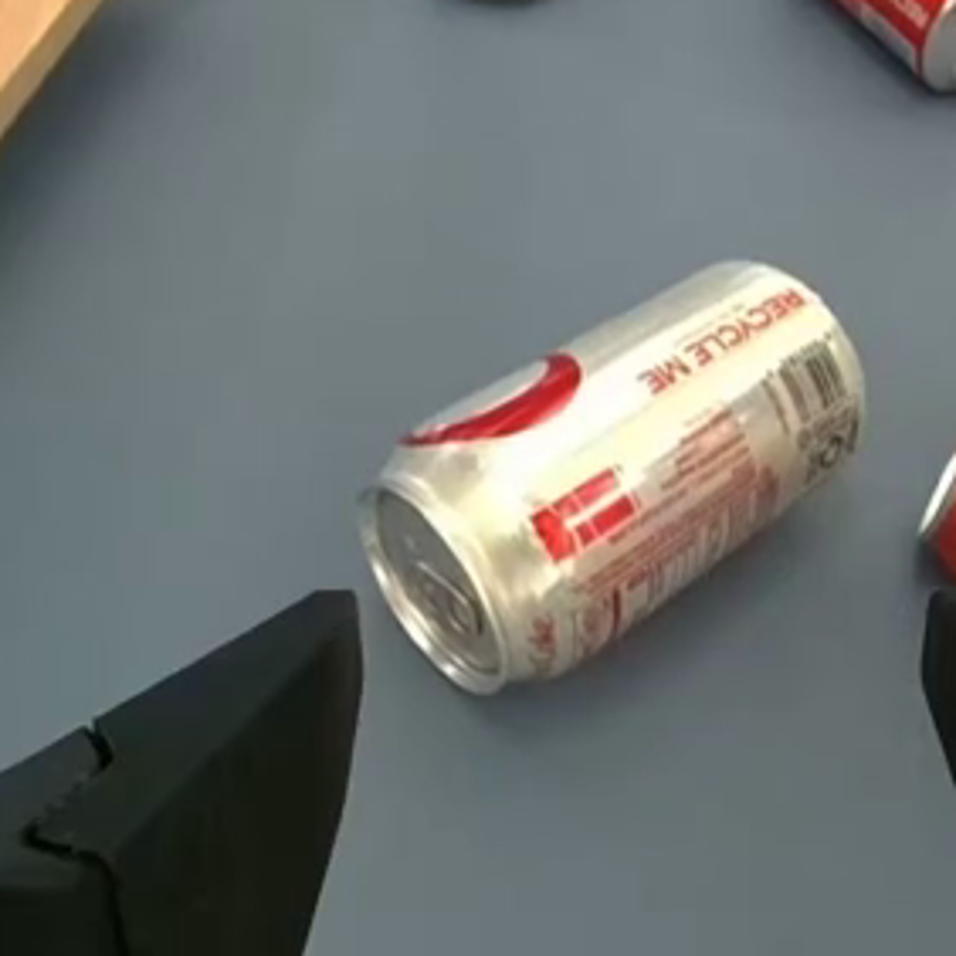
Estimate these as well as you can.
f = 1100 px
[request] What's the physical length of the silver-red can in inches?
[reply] about 5.0 inches
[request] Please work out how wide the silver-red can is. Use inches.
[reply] about 2.4 inches
